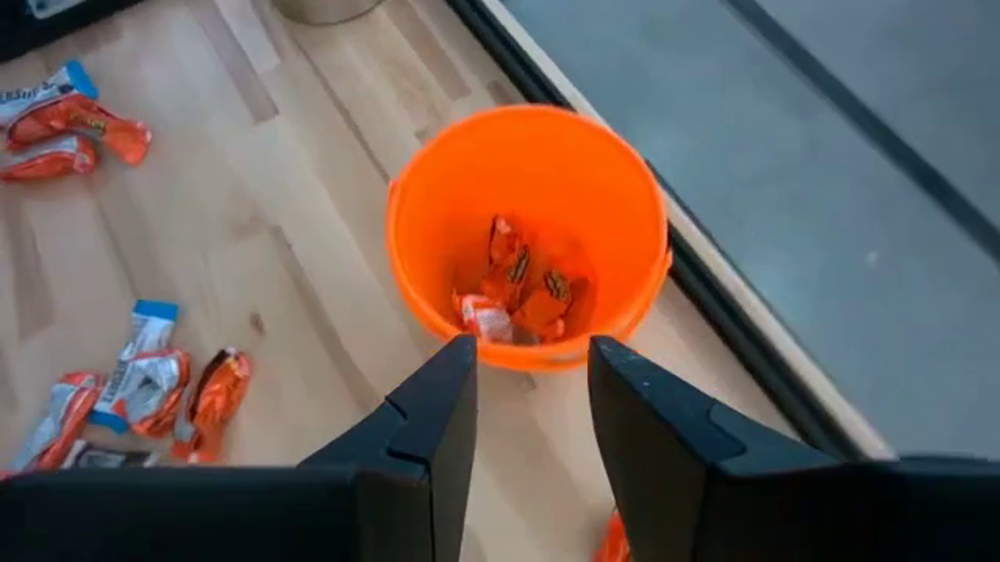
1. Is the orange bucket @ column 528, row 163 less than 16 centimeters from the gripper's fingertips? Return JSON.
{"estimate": false}
